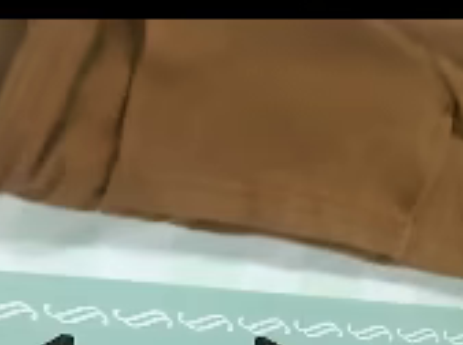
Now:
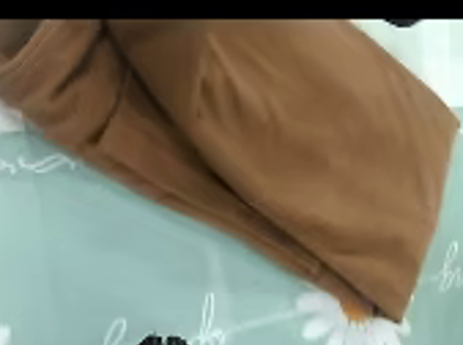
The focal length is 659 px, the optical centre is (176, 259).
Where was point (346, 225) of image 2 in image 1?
out of view
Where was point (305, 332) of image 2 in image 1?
out of view
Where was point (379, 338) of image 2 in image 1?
out of view
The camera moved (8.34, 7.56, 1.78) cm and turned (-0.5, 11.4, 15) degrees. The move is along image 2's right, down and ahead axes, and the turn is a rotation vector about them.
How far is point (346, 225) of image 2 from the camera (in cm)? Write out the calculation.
In image 1: out of view, so can't triangulate
Depth by eye ~ 43.9 cm
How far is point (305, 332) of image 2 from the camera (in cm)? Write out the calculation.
In image 1: out of view, so can't triangulate
Depth by eye ~ 44.4 cm
